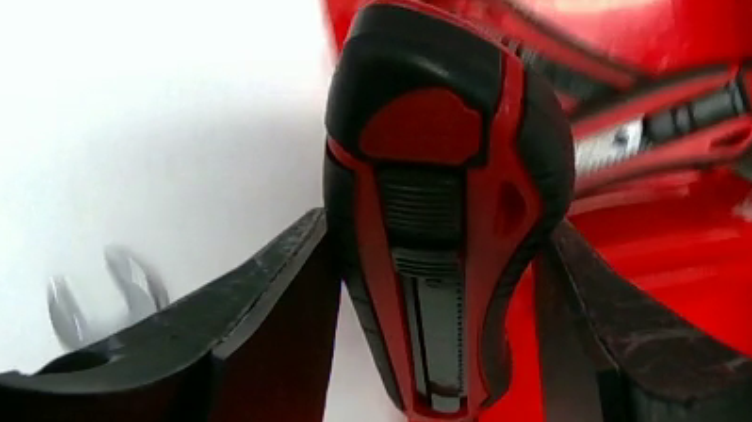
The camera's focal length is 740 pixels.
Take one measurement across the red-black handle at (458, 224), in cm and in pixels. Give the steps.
Physical size ≈ 3.7 cm
Opposite edges: (324, 179), (536, 251)
Size in the image = √((536 − 324)² + (251 − 179)²) = 224 px
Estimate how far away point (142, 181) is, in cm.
31.3
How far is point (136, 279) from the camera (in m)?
0.316
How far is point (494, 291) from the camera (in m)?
0.132
